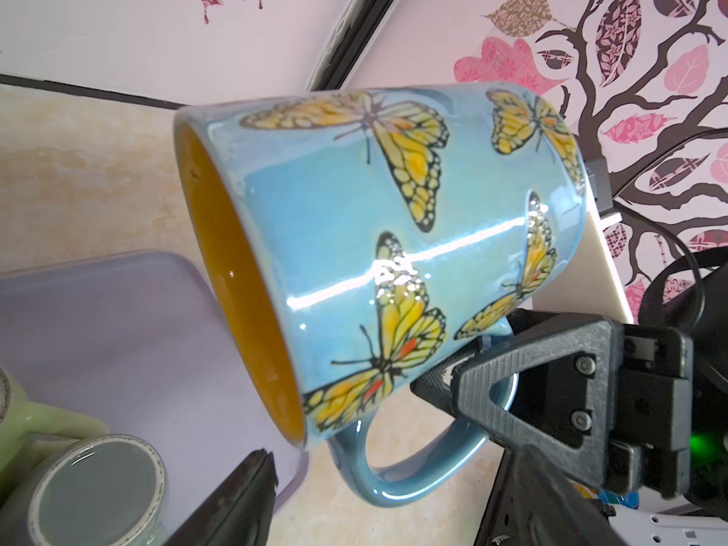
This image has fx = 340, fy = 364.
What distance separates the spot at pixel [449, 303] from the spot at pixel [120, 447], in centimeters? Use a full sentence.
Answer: In the real scene, the spot at pixel [449, 303] and the spot at pixel [120, 447] are separated by 20.2 centimeters, point to point.
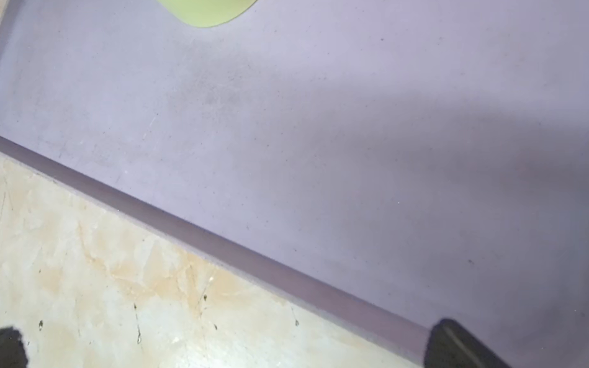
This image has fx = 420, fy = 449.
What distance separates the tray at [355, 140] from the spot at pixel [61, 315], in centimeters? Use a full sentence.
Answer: In the real scene, the tray at [355, 140] and the spot at pixel [61, 315] are separated by 19.4 centimeters, point to point.
